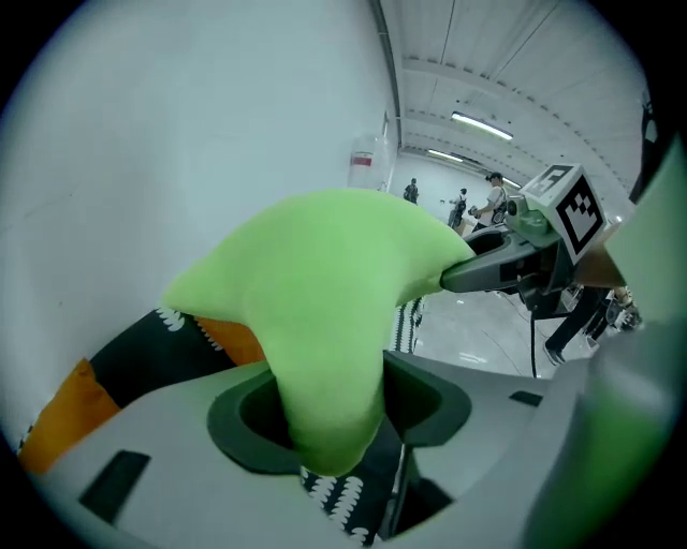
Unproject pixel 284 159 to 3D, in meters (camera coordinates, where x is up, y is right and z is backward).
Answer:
(0.433, -0.199, -0.510)

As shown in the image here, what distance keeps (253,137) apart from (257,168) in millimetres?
96

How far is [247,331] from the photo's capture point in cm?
31.5

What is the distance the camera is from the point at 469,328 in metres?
1.219

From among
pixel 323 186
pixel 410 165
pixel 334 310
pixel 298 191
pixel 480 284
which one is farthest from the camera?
pixel 410 165

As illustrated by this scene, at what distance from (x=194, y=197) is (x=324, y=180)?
2.363 ft

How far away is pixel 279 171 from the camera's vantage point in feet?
1.672

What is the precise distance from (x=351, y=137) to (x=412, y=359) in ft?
4.573

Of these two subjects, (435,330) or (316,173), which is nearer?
(316,173)

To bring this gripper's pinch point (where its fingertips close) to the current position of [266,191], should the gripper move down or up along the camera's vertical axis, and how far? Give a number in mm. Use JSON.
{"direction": "up", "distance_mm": 340}

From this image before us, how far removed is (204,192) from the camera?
0.966 ft

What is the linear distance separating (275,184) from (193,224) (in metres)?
0.322

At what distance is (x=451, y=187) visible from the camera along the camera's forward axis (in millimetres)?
4409

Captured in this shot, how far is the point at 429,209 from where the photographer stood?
4.901 metres

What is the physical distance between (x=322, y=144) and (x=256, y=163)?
472mm

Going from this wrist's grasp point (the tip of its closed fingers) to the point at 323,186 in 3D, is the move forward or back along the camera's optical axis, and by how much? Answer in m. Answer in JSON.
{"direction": "forward", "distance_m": 0.749}

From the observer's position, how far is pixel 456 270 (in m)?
0.130

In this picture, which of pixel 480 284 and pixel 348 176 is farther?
pixel 348 176

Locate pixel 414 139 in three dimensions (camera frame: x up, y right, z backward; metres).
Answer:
(4.177, 2.346, -3.841)

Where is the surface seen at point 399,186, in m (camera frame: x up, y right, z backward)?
(3.117, 2.133, -5.024)

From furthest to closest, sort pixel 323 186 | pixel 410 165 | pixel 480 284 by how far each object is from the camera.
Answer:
pixel 410 165 → pixel 323 186 → pixel 480 284

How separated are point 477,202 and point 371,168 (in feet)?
18.666

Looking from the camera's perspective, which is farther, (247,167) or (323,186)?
(323,186)

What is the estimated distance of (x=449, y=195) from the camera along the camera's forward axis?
14.827 feet

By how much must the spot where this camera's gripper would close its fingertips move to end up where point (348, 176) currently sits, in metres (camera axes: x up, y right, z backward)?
(0.829, 0.068, -1.039)

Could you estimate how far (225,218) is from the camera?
0.378 meters

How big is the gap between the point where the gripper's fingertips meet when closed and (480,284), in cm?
12.1
